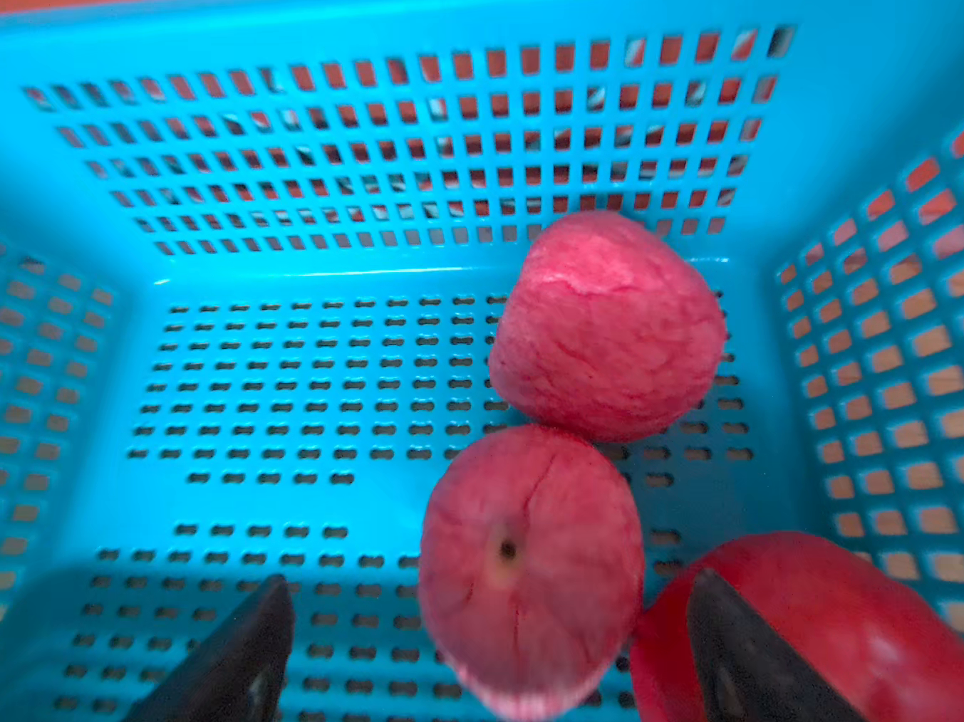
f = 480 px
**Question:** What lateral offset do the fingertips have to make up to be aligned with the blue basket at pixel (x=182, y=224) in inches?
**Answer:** I'd say 5.3 inches to the left.

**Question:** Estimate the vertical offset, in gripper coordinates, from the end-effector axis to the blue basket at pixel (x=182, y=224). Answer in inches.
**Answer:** Shift 1.3 inches up.

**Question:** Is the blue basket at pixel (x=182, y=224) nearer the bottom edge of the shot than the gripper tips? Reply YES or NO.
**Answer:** NO.

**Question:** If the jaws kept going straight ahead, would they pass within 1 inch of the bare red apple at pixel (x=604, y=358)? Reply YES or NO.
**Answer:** NO

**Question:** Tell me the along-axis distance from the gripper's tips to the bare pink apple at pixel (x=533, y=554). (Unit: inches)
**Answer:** Approximately 0.7 inches.

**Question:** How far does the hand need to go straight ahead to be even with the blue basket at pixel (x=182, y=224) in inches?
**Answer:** Still 5.5 inches.

